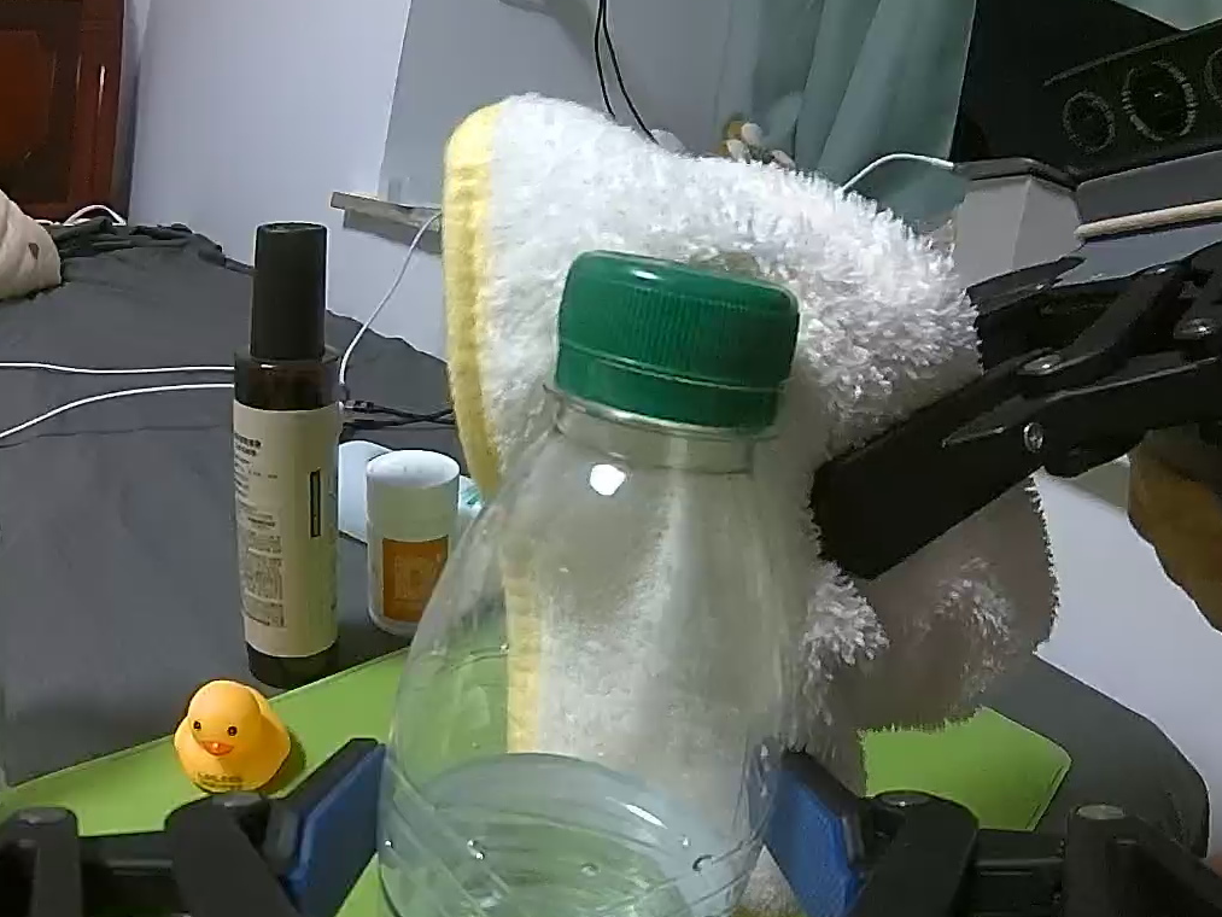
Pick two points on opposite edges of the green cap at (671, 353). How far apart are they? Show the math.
Physical size ≈ 2.0 cm
Edges: (659, 420), (688, 267)
Size in pixels = √((688 − 659)² + (420 − 267)²) = 156 px
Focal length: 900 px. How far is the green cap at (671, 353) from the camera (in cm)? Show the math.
Distance from the camera = focal length × physical size / size in pixels = 900 × 2.0 / 156 = 11.5 cm
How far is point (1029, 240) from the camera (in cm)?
50.6
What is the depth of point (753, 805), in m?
0.12
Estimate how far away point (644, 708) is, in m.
0.11
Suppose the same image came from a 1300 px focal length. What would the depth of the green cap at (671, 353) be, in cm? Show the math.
Distance from the camera = focal length × physical size / size in pixels = 1300 × 2.0 / 156 = 16.7 cm
